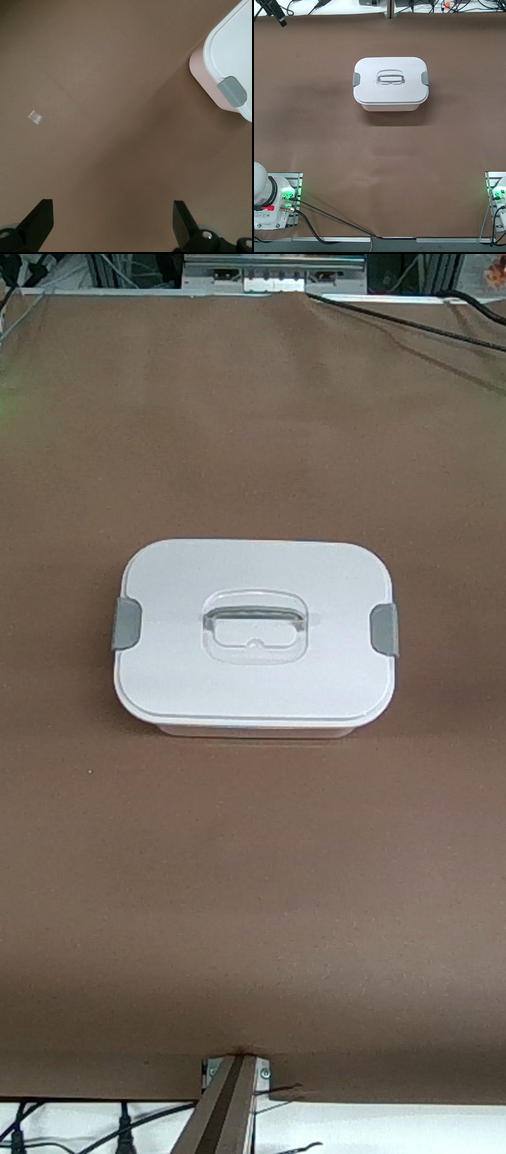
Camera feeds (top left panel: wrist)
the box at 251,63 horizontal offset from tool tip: 25.3cm to the right.
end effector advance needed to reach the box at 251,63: 24.6cm.
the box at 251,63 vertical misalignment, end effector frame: 16.8cm up.
